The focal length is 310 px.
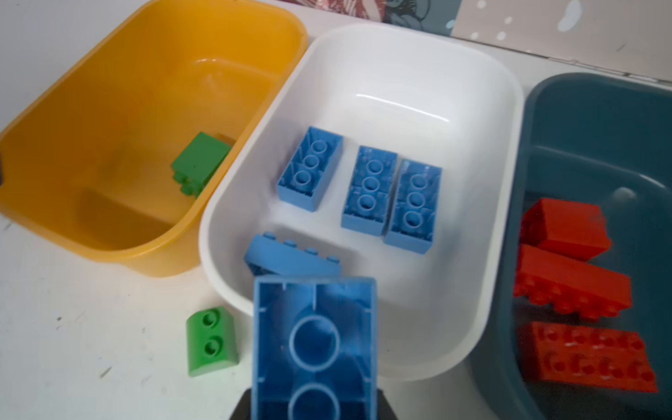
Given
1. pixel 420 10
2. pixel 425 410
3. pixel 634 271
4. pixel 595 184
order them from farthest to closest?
pixel 420 10
pixel 595 184
pixel 634 271
pixel 425 410

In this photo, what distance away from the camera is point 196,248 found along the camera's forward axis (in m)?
0.201

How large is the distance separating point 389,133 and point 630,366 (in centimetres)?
22.4

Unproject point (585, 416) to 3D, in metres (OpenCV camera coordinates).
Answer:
(0.151, 0.118, 0.192)

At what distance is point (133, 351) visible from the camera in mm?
197

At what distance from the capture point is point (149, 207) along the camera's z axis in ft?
0.812

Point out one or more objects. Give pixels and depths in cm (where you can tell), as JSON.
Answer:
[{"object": "white tub", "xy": [397, 61], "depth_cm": 28.2}, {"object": "blue brick", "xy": [315, 366]}]

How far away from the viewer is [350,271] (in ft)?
0.751

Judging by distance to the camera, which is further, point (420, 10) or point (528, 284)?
point (420, 10)

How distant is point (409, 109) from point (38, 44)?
0.438m

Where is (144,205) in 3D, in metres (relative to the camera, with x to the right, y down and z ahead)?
(-0.162, -0.003, 0.248)

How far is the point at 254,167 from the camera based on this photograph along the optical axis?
8.29 inches

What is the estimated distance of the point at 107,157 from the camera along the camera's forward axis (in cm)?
26.8

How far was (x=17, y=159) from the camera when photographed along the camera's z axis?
206 millimetres

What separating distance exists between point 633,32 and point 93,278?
56.1cm

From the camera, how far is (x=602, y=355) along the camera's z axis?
0.630ft

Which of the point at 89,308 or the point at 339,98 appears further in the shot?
the point at 339,98

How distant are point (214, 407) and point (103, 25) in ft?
1.431
